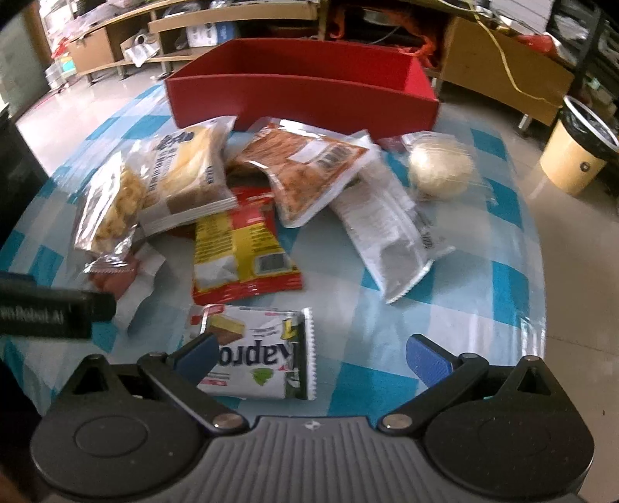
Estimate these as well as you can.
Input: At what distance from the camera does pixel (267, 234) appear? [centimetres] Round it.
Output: 19 centimetres
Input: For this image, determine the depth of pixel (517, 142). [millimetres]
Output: 773 millimetres
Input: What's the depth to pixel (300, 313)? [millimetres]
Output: 178 millimetres
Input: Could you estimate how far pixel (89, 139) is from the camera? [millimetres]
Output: 298 millimetres
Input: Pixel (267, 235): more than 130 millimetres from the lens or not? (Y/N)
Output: Y
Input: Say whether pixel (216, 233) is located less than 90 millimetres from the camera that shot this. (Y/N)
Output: N
